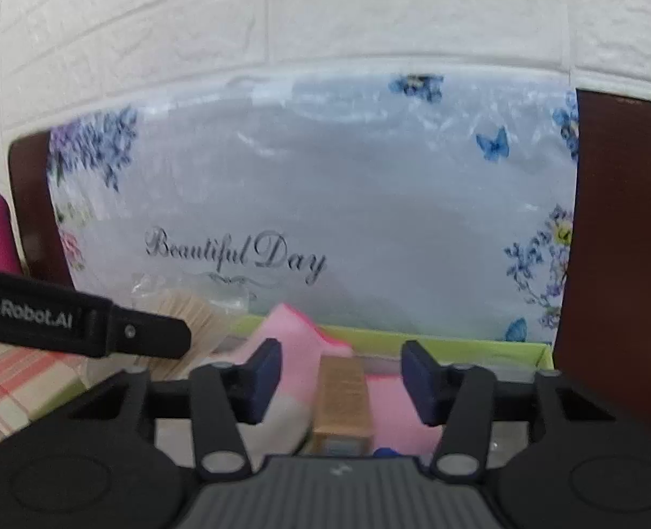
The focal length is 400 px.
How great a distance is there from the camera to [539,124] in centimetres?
17.5

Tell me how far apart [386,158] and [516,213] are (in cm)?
7.8

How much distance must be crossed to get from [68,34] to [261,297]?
1.265 feet

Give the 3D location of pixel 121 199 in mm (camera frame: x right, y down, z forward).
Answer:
(-181, -57, 318)

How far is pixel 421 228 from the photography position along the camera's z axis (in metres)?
0.219

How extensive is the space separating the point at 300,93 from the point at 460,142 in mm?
99

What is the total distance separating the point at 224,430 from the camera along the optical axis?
0.221ft

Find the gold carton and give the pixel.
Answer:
(343,399)

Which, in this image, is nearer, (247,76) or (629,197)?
(629,197)

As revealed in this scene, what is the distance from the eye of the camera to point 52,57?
0.352 m

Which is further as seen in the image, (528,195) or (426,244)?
(426,244)

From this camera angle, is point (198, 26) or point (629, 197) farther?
point (198, 26)

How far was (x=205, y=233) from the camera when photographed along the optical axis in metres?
0.279

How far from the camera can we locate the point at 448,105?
7.56 inches

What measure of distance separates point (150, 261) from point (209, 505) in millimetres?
306

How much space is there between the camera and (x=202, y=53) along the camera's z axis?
0.888 ft

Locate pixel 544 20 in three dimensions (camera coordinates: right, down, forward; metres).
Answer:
(0.123, -0.138, 0.170)

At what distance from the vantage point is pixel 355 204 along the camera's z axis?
0.755ft

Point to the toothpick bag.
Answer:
(193, 310)
